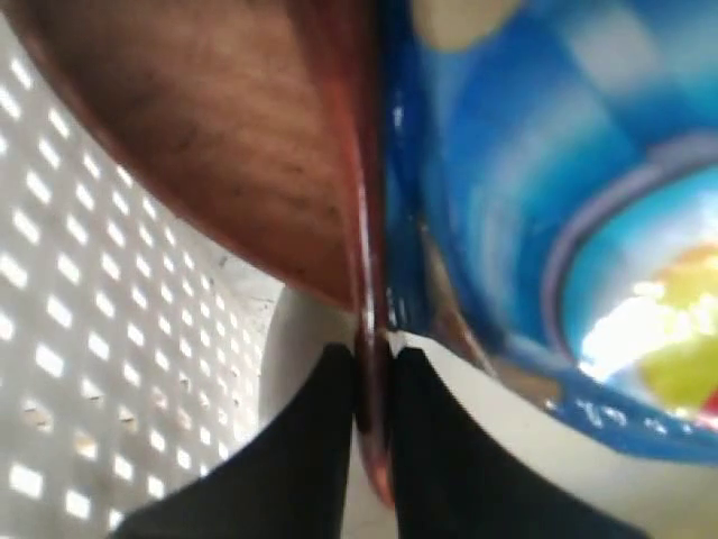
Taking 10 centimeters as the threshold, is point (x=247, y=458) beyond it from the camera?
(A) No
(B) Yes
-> (A) No
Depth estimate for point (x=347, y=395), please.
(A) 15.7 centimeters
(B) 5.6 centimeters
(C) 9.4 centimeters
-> (C) 9.4 centimeters
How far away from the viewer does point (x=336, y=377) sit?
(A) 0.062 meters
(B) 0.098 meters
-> (B) 0.098 meters
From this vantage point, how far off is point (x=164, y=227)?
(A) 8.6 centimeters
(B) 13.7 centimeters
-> (B) 13.7 centimeters
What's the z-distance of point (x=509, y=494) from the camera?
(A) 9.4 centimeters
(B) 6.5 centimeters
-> (B) 6.5 centimeters
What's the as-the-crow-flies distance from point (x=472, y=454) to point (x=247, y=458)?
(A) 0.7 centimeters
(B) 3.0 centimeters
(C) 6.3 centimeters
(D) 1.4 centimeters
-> (B) 3.0 centimeters
